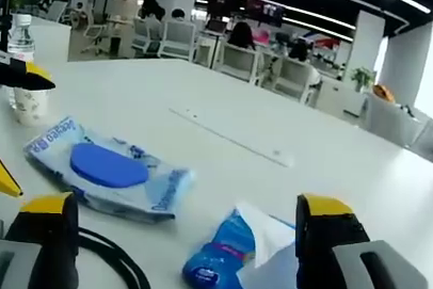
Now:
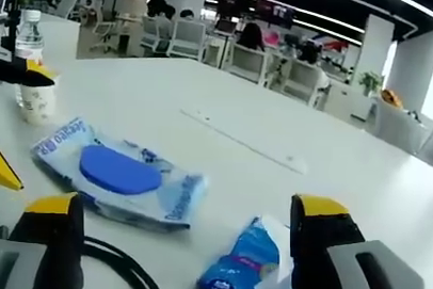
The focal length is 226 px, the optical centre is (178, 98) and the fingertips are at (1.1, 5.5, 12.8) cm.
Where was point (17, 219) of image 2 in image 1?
[13, 219]
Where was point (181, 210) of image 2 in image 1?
[167, 201]
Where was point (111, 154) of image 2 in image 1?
[101, 151]
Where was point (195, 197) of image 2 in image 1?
[181, 190]
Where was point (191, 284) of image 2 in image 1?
[177, 272]
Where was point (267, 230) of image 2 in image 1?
[243, 218]
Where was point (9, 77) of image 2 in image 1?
[8, 80]
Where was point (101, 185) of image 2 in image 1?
[91, 179]
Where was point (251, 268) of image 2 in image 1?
[233, 256]
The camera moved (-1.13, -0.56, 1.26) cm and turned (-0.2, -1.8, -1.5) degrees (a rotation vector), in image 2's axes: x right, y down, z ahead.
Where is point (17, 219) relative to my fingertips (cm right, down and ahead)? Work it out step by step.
Match in image 1: (13, 219)
Lens distortion: too large to triangulate
Estimated depth ≈ 16.1 cm
Right of the camera ≈ -16.4 cm
Down from the camera ≈ 12.2 cm
Offset = (right, down, depth) − fingertips = (-16.4, 12.2, 16.1) − (1.1, 5.5, 12.8) = (-17.5, 6.7, 3.3) cm
If I closed now, would that point be between the fingertips? no
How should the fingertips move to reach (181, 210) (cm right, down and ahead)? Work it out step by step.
Match in image 1: (167, 201)
Lens distortion: too large to triangulate
Estimated depth ≈ 21.7 cm
Right of the camera ≈ 0.3 cm
Down from the camera ≈ 11.7 cm
Offset = (right, down, depth) − fingertips = (0.3, 11.7, 21.7) − (1.1, 5.5, 12.8) = (-0.8, 6.2, 8.9) cm
If I closed now, would that point be between the fingertips? no
